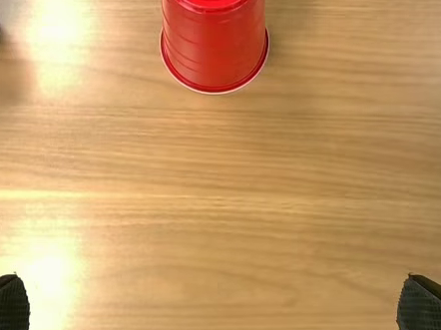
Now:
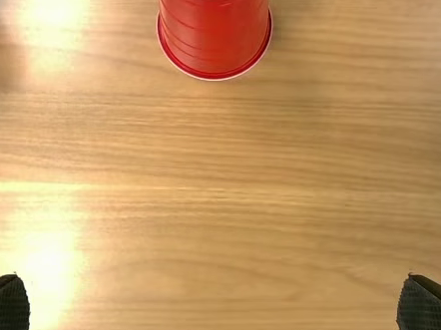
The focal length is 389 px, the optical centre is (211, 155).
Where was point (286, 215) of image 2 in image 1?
[283, 223]
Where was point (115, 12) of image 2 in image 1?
[120, 30]
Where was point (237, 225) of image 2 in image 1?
[236, 232]
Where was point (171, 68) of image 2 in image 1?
[173, 82]
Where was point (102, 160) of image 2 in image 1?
[106, 169]
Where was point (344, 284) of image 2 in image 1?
[340, 290]
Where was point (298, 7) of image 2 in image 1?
[293, 26]
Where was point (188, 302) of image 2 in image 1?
[188, 308]
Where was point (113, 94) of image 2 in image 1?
[117, 106]
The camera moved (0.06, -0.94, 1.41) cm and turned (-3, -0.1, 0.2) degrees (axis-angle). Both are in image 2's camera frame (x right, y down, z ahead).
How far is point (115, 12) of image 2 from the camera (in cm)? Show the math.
Match in image 1: (120, 30)
Lens distortion: small
Without the rotation = (120, 30) rotated by (3, 0.1, -0.2) degrees = (119, 8)
Parallax in x = 119 - 115 = 4 px, too small to triangulate
Depth ≈ 33.2 cm
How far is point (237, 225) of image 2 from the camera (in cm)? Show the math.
Match in image 1: (236, 232)
Lens distortion: small
Without the rotation = (236, 232) rotated by (3, 0.1, -0.2) degrees = (237, 211)
Parallax in y = 211 - 225 = -14 px
Pixels from centre = 211 - 155 = 56 px
Depth = (focal length · move down - pixels from centre · move ahead) / parallax = (389 · (-0.94) - 56 · 1.41) / (-14) = (-365.66 - 78.96) / (-14) = -444.62 / (-14) = 31.8 cm
